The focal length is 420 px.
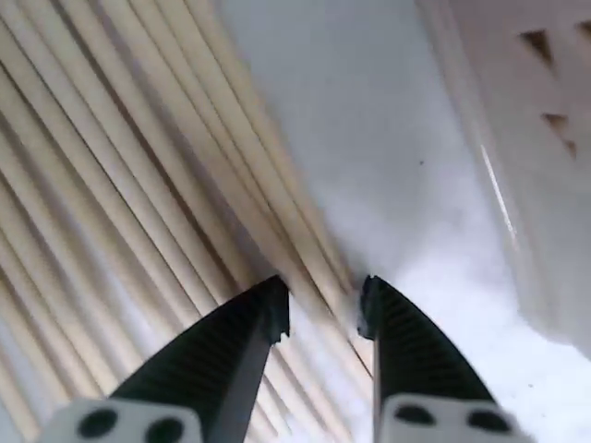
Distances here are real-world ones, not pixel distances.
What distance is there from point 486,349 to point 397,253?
0.188ft

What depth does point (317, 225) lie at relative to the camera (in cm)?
14.3

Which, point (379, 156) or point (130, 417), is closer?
point (130, 417)

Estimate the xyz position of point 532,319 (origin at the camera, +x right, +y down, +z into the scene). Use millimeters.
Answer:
(94, 41, 164)

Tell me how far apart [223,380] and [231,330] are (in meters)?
0.018

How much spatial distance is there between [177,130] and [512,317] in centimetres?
14.1

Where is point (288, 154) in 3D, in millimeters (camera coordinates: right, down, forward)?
(-1, -20, 136)

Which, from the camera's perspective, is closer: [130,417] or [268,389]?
[130,417]

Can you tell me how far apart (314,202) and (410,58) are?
0.178 ft

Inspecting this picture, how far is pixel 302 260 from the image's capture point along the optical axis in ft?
0.476

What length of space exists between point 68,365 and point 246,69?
0.392 ft

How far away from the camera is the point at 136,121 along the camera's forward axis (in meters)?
0.126

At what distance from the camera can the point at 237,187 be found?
0.445 feet

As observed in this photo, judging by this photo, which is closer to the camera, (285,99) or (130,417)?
(130,417)

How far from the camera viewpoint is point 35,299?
5.53 inches

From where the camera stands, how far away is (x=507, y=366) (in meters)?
0.170

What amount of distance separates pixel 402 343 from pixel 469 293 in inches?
2.91

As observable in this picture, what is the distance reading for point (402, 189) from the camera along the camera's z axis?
0.471 ft

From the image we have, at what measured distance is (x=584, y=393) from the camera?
0.179 meters

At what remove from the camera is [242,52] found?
12.5 cm

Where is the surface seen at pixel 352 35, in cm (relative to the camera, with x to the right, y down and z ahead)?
(1.9, -5.5, 12.8)
